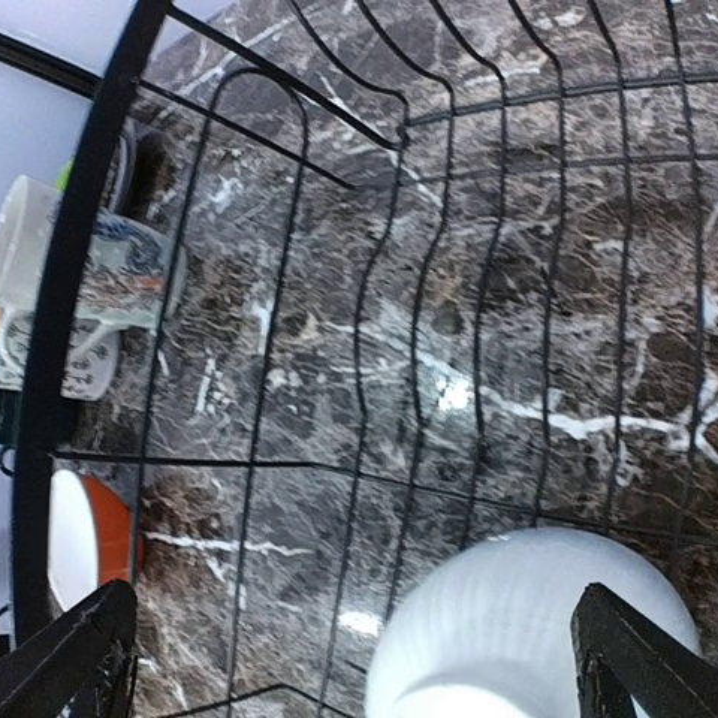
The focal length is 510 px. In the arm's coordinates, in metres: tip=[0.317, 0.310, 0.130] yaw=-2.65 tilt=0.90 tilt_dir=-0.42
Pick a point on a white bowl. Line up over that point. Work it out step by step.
White bowl: pixel (476, 643)
Where the gripper would land: (474, 573)
Offset right in the image ~ 0.008 m
Offset up in the image ~ -0.017 m
Image right, in the arm's axes = (cos(yaw), sin(yaw)) = (cos(-2.65), sin(-2.65)) = (-0.882, -0.472)
Image up, in the arm's axes = (-sin(yaw), cos(yaw)) = (0.472, -0.882)
Move = offset right * image right + offset up * image up = 0.008 * (-0.882, -0.472) + (-0.017) * (0.472, -0.882) = (-0.015, 0.011) m
Goal = tip + move = (0.317, 0.310) + (-0.015, 0.011) = (0.302, 0.321) m
Length of the move = sqrt((-0.015)**2 + 0.011**2) = 0.019 m
Lined up to begin with (within 0.02 m)? 0.019 < 0.02, so yes
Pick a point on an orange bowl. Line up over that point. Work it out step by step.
Orange bowl: pixel (90, 522)
Where the gripper would land: (474, 573)
Offset right in the image ~ -0.279 m
Offset up in the image ~ -0.011 m (measured in the arm's xy plane; from this camera angle, the point appears above the landing spot)
Image right, in the arm's axes = (cos(yaw), sin(yaw)) = (cos(-2.65), sin(-2.65)) = (-0.882, -0.472)
Image up, in the arm's axes = (-sin(yaw), cos(yaw)) = (0.472, -0.882)
Move = offset right * image right + offset up * image up = -0.279 * (-0.882, -0.472) + (-0.011) * (0.472, -0.882) = (0.241, 0.141) m
Goal = tip + move = (0.317, 0.310) + (0.241, 0.141) = (0.558, 0.451) m
Length of the move = sqrt(0.241**2 + 0.141**2) = 0.279 m
Lined up to begin with (within 0.02 m)? 0.279 >= 0.02, so no
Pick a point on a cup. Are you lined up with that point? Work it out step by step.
Cup: pixel (3, 337)
Where the gripper would land: (474, 573)
Offset right in the image ~ -0.298 m
Offset up in the image ~ 0.109 m
Image right, in the arm's axes = (cos(yaw), sin(yaw)) = (cos(-2.65), sin(-2.65)) = (-0.882, -0.472)
Image up, in the arm's axes = (-sin(yaw), cos(yaw)) = (0.472, -0.882)
Move = offset right * image right + offset up * image up = -0.298 * (-0.882, -0.472) + 0.109 * (0.472, -0.882) = (0.314, 0.045) m
Goal = tip + move = (0.317, 0.310) + (0.314, 0.045) = (0.631, 0.355) m
Length of the move = sqrt(0.314**2 + 0.045**2) = 0.317 m
Lined up (within 0.02 m)? 0.317 >= 0.02, so no
